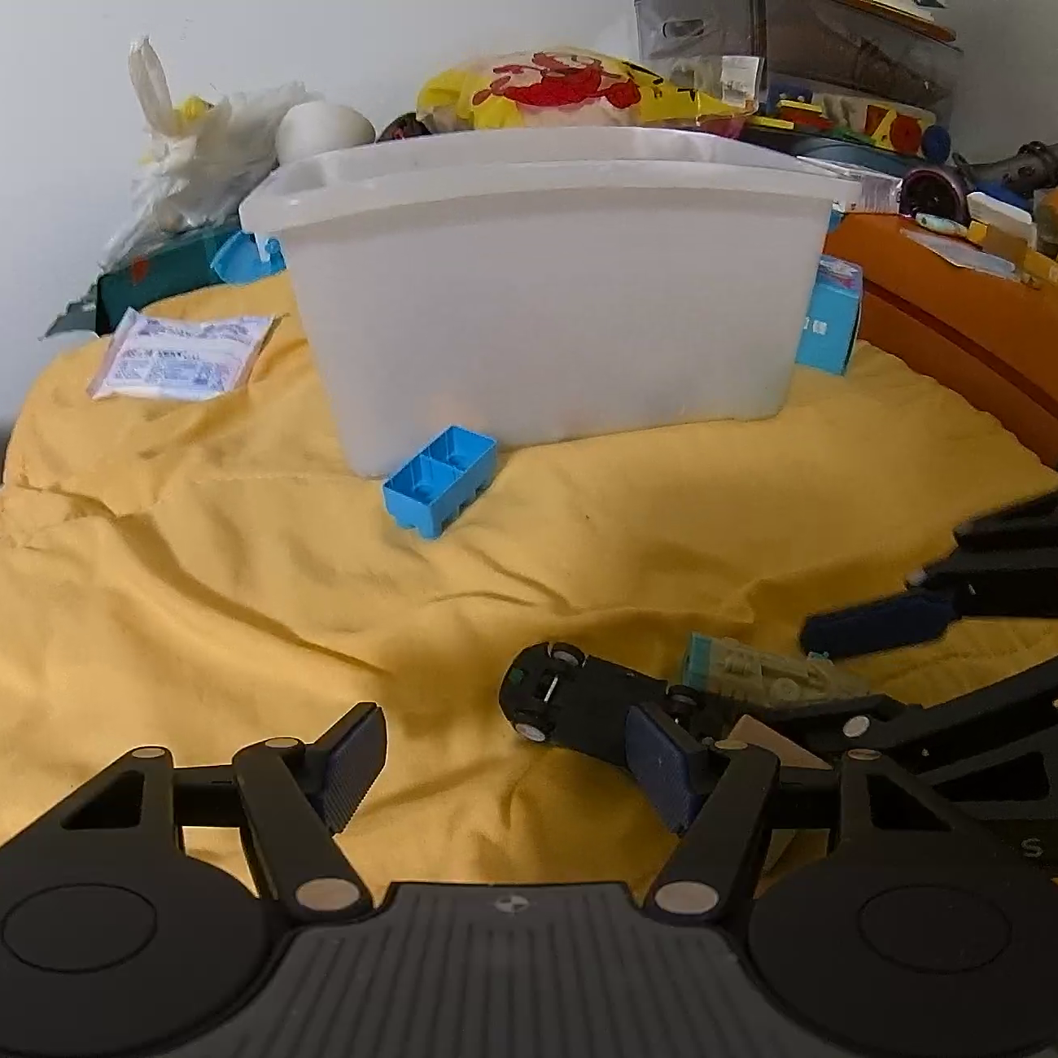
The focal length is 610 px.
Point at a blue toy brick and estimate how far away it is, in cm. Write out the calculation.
Pixel: (440, 480)
Endpoints: (417, 454), (468, 504)
Span in pixels = √((468 - 417)² + (504 - 454)²) = 71 px
True span ≈ 3.0 cm
Distance = focal length × true span / span in pixels = 610 × 3.0 / 71 = 25.8 cm
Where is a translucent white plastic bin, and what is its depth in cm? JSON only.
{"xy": [555, 302], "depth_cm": 22.8}
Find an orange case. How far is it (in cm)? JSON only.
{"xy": [994, 326], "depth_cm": 26.7}
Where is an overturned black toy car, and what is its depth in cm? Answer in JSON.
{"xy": [579, 700], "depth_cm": 17.1}
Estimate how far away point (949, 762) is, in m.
0.100
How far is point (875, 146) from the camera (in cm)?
39.8
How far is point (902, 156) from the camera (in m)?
0.394
